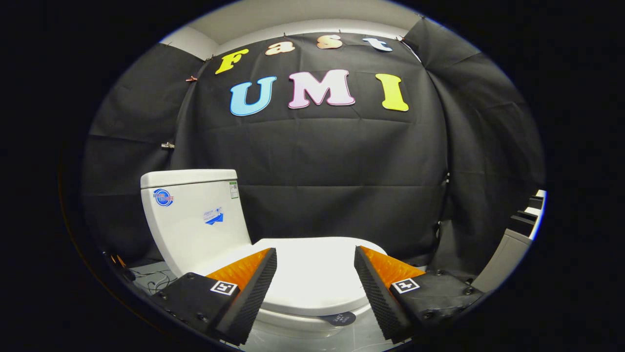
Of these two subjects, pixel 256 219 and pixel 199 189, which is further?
pixel 256 219

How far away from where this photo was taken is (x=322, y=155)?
814mm

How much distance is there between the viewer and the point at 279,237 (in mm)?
885

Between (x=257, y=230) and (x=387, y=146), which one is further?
(x=257, y=230)

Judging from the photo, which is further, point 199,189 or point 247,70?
point 247,70

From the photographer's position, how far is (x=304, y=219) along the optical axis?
0.857 meters

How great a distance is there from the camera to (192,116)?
32.85 inches

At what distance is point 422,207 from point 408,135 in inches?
19.71

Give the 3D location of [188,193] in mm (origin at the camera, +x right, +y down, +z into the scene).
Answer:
(-339, 47, 307)

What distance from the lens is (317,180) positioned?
830 millimetres

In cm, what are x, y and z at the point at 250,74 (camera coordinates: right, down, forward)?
(-47.2, -85.0, 79.6)

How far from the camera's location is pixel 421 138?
2.458 ft

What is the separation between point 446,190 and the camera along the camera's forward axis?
0.760m

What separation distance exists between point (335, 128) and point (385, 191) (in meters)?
0.474

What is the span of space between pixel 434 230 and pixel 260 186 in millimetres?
1201

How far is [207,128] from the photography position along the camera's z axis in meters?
0.857

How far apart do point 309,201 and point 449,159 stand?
93.7 centimetres
